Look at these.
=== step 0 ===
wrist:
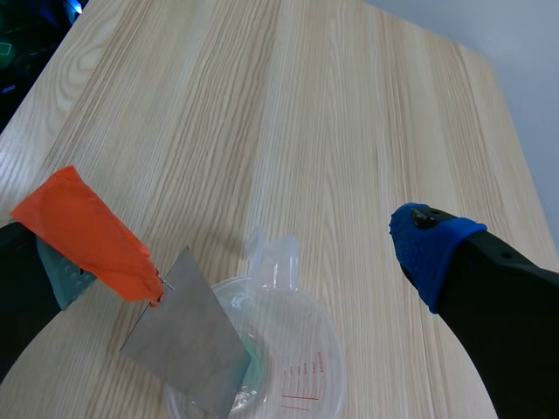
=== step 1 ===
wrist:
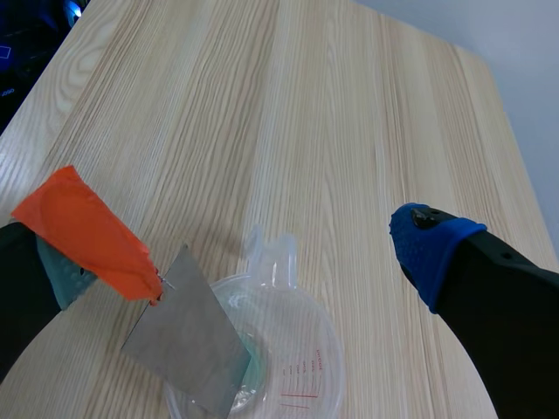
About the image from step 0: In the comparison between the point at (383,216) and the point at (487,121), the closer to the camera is the point at (383,216).
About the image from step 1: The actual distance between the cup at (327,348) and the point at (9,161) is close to 27.3 centimetres.
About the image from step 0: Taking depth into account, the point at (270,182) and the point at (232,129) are 6.9 centimetres apart.
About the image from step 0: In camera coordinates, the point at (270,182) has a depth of 33.1 centimetres.
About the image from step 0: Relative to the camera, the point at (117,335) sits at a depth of 23.2 centimetres.
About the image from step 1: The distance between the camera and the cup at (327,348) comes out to 19.6 centimetres.
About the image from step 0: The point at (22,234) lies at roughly 7.9 centimetres from the camera.
